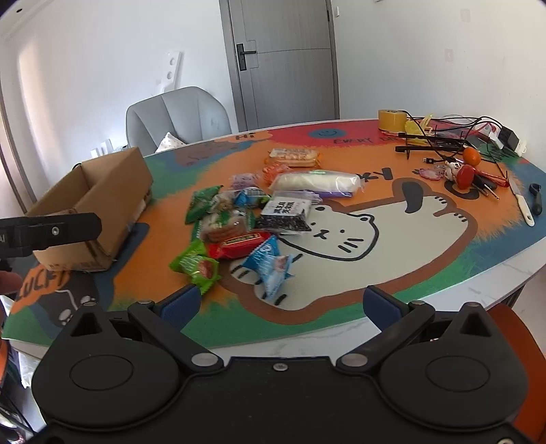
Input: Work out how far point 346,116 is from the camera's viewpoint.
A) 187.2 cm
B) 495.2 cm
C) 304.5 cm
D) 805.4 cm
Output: A
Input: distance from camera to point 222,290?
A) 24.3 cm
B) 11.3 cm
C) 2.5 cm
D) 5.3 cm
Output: A
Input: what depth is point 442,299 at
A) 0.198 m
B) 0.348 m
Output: A
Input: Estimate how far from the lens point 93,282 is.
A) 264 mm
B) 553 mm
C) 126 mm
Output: A
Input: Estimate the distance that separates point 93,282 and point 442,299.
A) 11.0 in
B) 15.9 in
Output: B
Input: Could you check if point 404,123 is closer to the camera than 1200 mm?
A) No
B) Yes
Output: B
